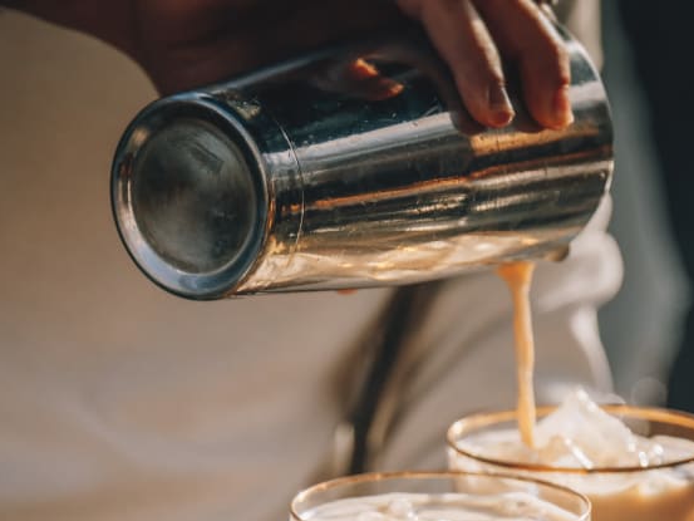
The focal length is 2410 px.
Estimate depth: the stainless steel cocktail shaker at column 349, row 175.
It's 28.7 inches away.
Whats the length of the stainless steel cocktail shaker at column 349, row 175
It measures roughly 6.0 inches.
